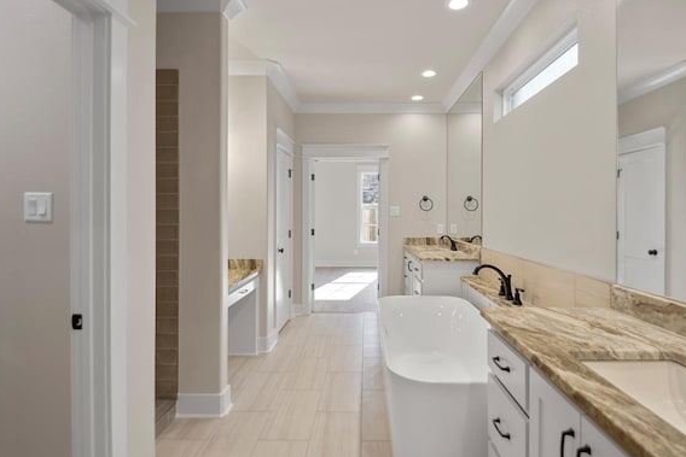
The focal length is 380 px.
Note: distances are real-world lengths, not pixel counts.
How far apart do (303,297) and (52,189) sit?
3618 mm

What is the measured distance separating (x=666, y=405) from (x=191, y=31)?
9.53 ft

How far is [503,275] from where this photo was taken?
239 centimetres

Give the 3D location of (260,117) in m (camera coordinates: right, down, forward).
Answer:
(-0.77, -1.05, 3.52)

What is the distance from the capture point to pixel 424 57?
3.30m

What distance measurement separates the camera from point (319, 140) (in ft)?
15.8

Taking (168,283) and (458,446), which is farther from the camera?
(168,283)

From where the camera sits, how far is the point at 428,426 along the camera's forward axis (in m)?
1.70

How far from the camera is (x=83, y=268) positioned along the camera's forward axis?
52.2 inches

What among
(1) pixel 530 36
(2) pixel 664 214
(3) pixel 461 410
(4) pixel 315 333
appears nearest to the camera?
(2) pixel 664 214

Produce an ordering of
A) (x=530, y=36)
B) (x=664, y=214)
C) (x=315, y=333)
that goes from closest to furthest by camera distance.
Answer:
(x=664, y=214), (x=530, y=36), (x=315, y=333)

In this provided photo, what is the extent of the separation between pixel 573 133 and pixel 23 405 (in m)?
2.65

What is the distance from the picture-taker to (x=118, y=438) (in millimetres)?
1425

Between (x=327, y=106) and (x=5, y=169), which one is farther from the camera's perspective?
(x=327, y=106)

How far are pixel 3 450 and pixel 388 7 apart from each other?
9.89 feet

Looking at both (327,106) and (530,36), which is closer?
(530,36)

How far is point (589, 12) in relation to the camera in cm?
167

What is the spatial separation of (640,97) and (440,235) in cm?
340

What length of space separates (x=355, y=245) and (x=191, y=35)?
6.93 m

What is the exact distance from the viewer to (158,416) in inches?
99.8

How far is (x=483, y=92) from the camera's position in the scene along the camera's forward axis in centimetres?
323

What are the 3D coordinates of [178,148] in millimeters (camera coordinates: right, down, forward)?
(-1111, -541, 2557)

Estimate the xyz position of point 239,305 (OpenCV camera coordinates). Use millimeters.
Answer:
(-954, 713, 3539)
